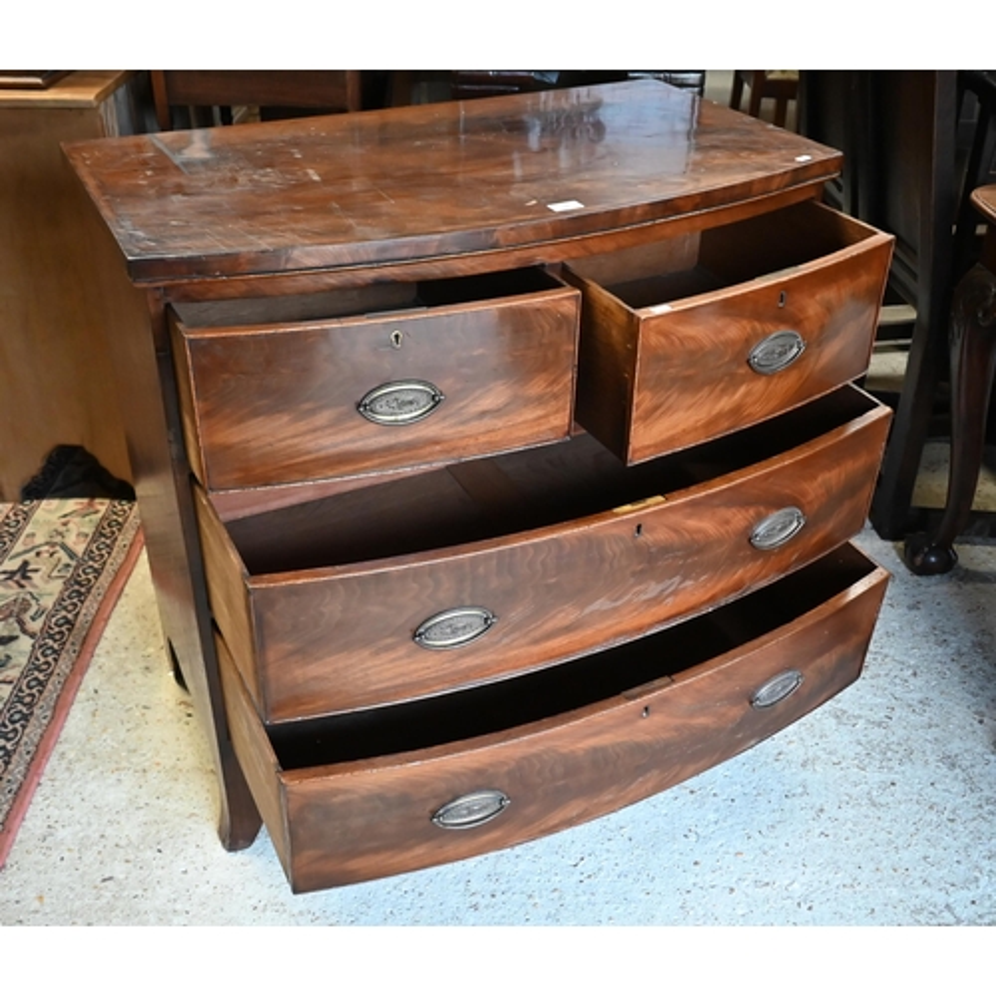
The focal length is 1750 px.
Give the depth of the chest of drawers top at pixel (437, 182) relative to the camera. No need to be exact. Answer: ~2.4 meters
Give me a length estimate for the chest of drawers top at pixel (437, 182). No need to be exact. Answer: ~1.0 meters
